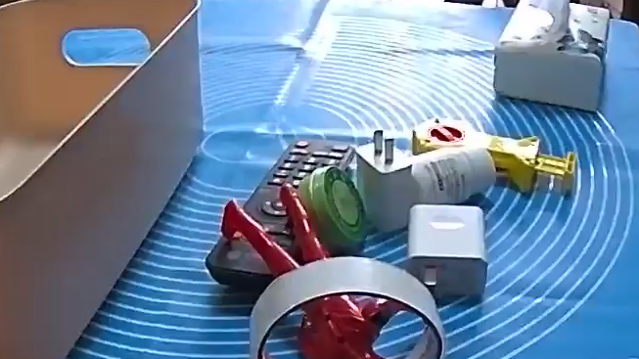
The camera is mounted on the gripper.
The camera depth at the beige bin seen at [31, 221] is 299 mm.
The camera depth at the black remote seen at [232, 261] is 396 mm.
The camera depth at the white charger seen at [444, 235] is 413 mm.
The true width of the white charger seen at [444, 235] is 43 mm.
